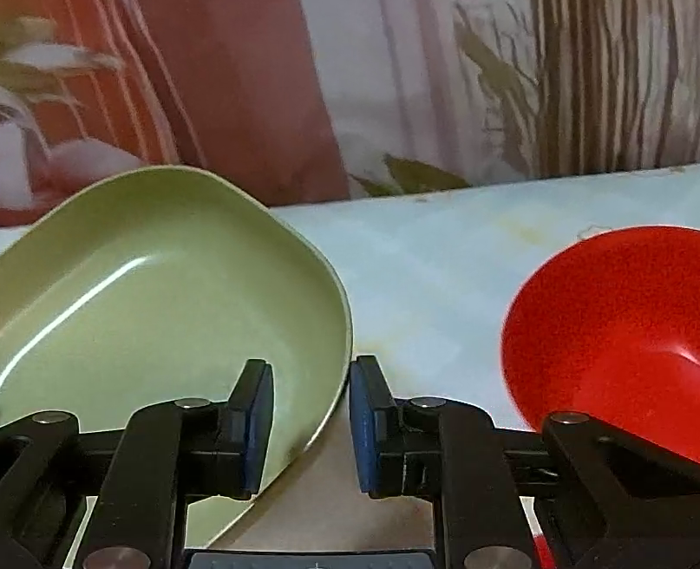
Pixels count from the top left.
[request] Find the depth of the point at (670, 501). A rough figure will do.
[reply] ~7 cm.
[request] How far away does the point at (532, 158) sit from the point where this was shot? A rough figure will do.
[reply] ~43 cm.
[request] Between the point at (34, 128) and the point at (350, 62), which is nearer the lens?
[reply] The point at (350, 62).
